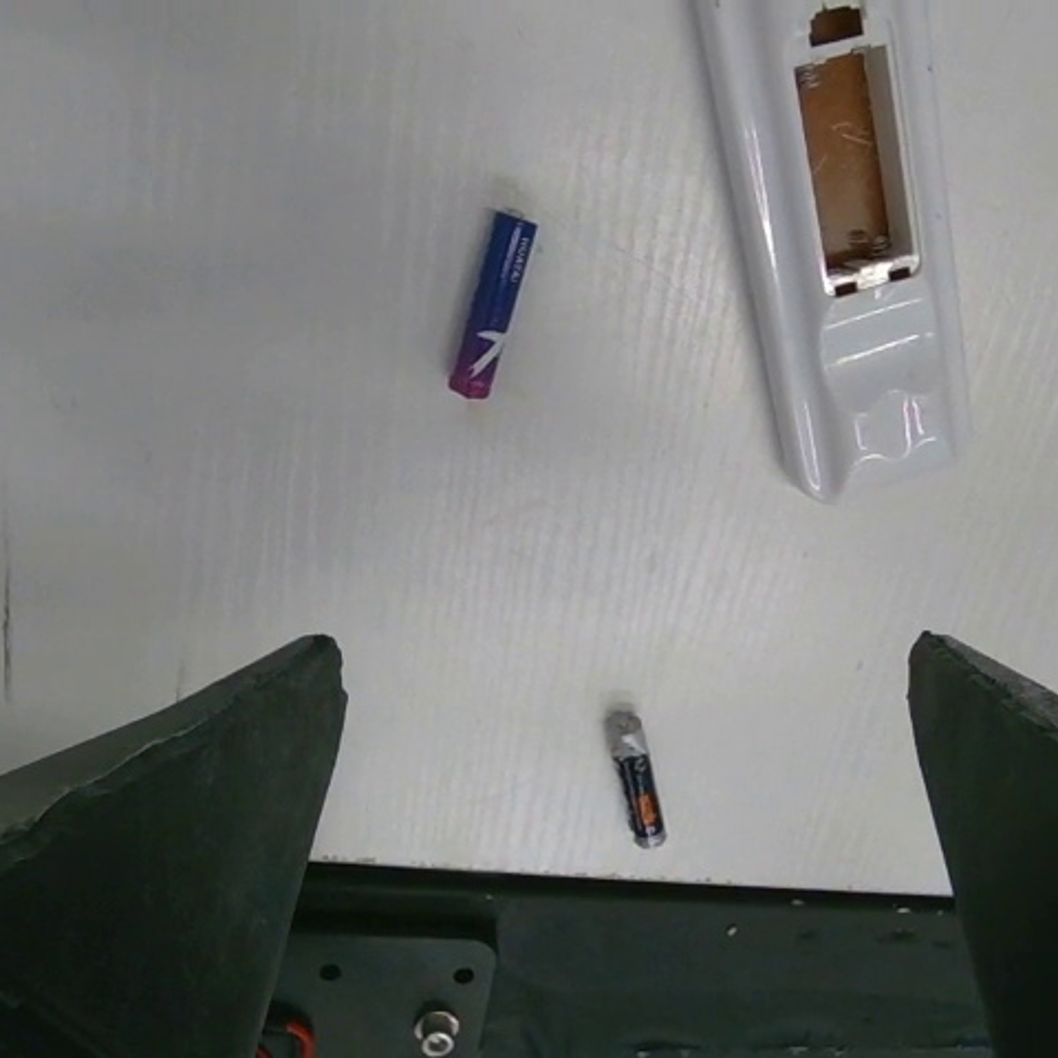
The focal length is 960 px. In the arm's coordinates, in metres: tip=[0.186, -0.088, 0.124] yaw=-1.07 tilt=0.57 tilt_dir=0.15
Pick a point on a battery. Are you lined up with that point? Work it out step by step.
Battery: at (624, 726)
Spot straight below the gripper: (549, 475)
Offset right in the picture ≈ 0.019 m
Offset up in the picture ≈ -0.074 m
Picture right, in the arm's axes = (cos(yaw), sin(yaw)) = (cos(-1.07), sin(-1.07)) = (0.480, -0.877)
Picture up, in the arm's axes = (-sin(yaw), cos(yaw)) = (0.877, 0.480)
Move = offset right · picture right + offset up · picture up = 0.019 · (0.480, -0.877) + (-0.074) · (0.877, 0.480) = (-0.056, -0.052) m
New position = tip + move = (0.186, -0.088) + (-0.056, -0.052) = (0.130, -0.140) m
Length of the move = √((-0.056)² + (-0.052)²) = 0.076 m
Lined up (within 0.02 m)? 0.076 ≥ 0.02, so no
